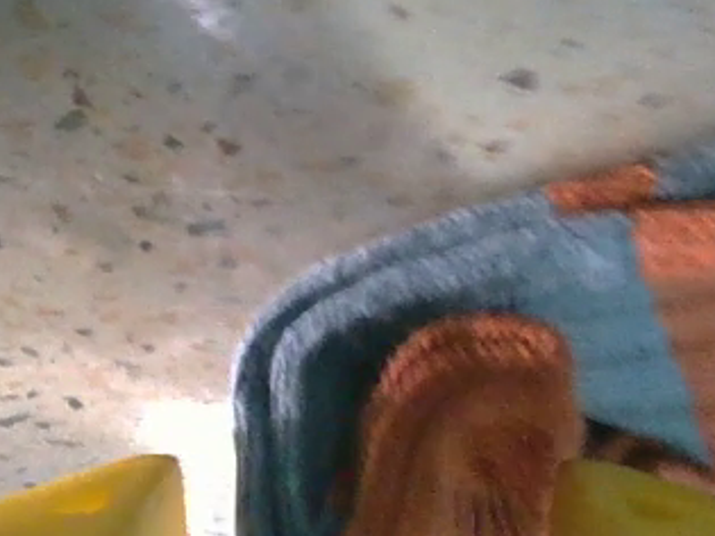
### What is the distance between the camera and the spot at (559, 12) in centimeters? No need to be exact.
7

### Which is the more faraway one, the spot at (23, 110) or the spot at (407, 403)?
spot at (407, 403)

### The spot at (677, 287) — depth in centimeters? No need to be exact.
10

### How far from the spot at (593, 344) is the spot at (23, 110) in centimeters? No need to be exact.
7

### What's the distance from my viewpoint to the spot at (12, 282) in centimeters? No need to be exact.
10

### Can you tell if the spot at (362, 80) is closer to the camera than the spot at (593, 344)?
Yes

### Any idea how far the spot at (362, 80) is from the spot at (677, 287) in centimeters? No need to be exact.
4

